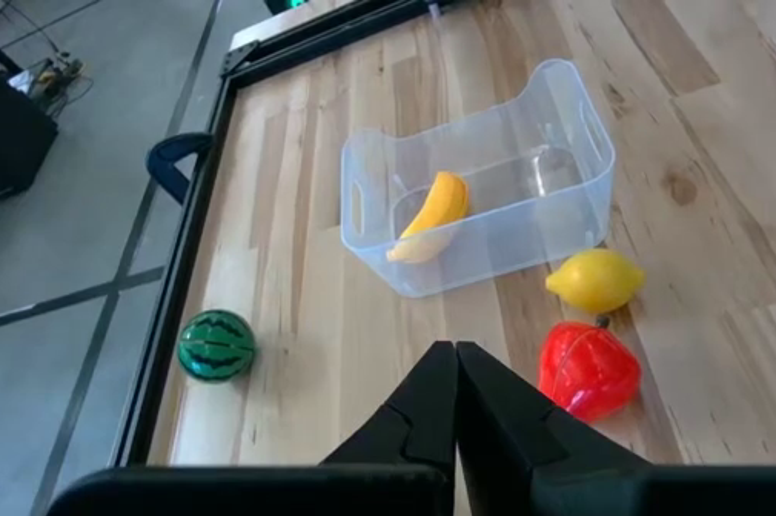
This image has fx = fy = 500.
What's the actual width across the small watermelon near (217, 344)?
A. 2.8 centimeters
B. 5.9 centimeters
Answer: B
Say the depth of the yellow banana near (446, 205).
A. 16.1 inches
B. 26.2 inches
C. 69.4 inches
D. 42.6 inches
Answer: A
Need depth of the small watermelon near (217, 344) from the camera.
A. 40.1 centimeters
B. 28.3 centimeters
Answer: A
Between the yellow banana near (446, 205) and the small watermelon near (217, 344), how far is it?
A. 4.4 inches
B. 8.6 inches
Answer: B
